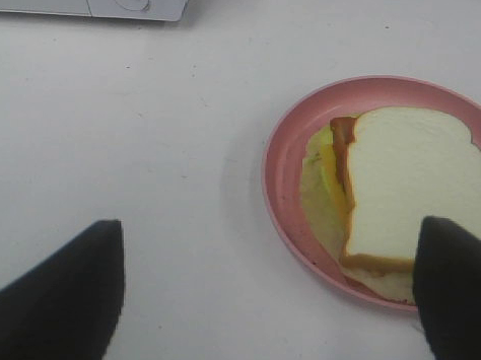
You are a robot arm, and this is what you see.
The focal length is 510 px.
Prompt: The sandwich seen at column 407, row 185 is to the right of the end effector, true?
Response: Yes.

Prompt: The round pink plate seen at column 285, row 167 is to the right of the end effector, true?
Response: Yes.

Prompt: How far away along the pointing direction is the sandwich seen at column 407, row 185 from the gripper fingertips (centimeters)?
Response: Around 21.7cm.

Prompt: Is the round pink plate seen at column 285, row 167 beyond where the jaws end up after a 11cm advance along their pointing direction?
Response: Yes.

